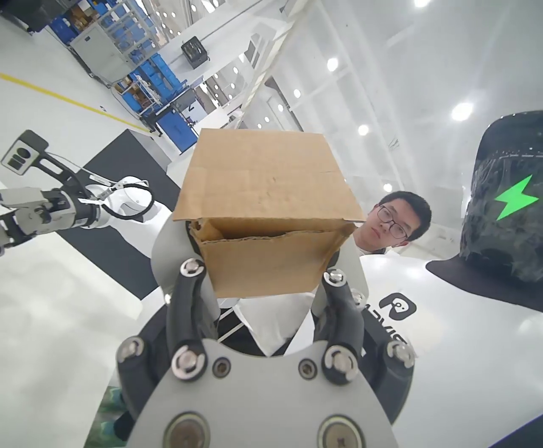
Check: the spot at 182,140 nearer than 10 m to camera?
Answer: Yep
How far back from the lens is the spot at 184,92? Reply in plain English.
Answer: The spot at 184,92 lies at roughly 6.52 m from the camera.
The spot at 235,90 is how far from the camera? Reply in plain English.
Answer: The range from the camera to the spot at 235,90 is 7.93 m.
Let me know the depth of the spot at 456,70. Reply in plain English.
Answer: The distance between the camera and the spot at 456,70 comes out to 4.28 m.
